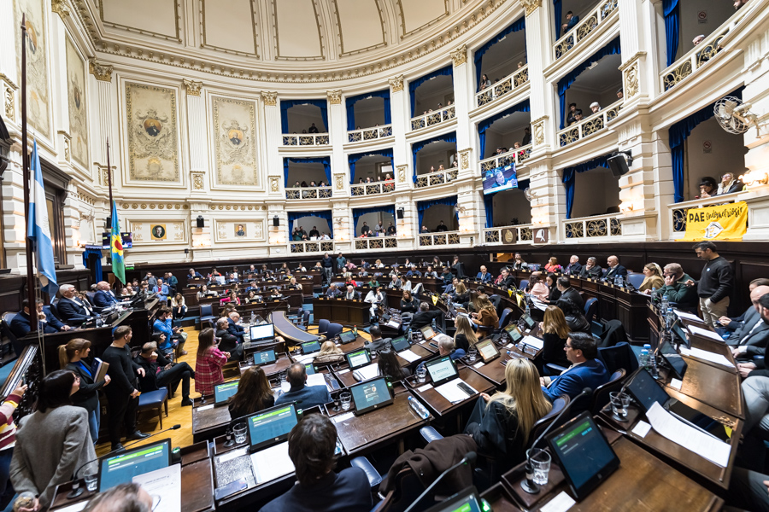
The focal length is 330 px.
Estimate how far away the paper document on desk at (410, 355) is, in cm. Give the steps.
Endpoints: (397, 354), (421, 357)
Actual size ≈ 33.4 cm
Apparent size = √((421 - 397)² + (357 - 354)²) = 24 px
Distance = focal length · actual size / apparent size = 330 · 33.4 / 24 = 459.2 cm
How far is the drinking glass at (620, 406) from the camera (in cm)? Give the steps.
Endpoints: (620, 391), (620, 421)
Actual size ≈ 21.6 cm
Apparent size = 421 - 391 = 30 px
Distance = focal length · actual size / apparent size = 330 · 21.6 / 30 = 237.6 cm
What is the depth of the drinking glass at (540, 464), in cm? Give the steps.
Endpoints: (537, 447), (542, 485)
Actual size ≈ 21.3 cm
Apparent size = √((542 - 537)² + (485 - 447)²) = 38 px
Distance = focal length · actual size / apparent size = 330 · 21.3 / 38 = 185.0 cm
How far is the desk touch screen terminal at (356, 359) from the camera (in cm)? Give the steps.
Endpoints: (347, 362), (369, 355)
Actual size ≈ 30.7 cm
Apparent size = √((369 - 347)² + (362 - 355)²) = 23 px
Distance = focal length · actual size / apparent size = 330 · 30.7 / 23 = 440.5 cm
